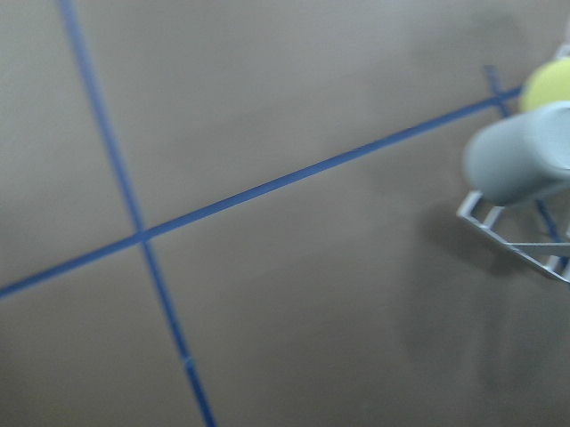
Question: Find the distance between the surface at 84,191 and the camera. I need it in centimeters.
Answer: around 43.2 centimetres

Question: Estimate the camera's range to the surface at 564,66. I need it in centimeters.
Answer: around 33.1 centimetres

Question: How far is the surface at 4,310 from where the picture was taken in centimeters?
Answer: around 42.3 centimetres

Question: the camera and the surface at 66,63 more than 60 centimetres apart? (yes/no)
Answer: no

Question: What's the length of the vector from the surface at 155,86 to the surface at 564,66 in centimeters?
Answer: around 37.9 centimetres

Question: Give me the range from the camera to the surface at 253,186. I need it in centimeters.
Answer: around 43.7 centimetres

